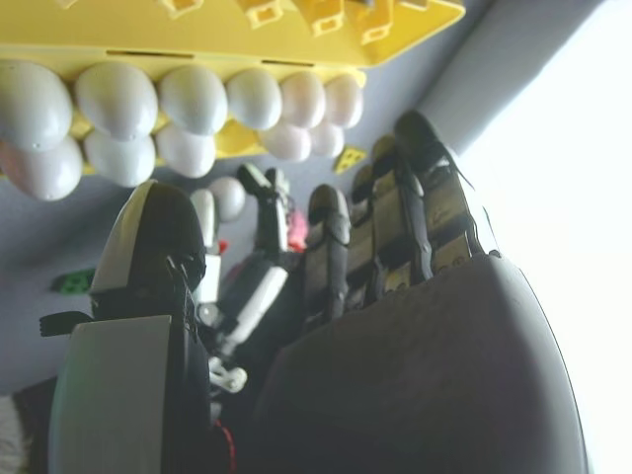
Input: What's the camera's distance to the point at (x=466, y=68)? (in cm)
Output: around 38 centimeters
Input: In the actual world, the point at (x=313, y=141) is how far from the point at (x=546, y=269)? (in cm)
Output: around 32 centimeters
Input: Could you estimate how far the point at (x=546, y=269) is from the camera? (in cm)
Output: around 40 centimeters
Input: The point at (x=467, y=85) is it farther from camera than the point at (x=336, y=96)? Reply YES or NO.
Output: YES
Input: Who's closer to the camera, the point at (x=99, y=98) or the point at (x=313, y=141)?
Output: the point at (x=99, y=98)
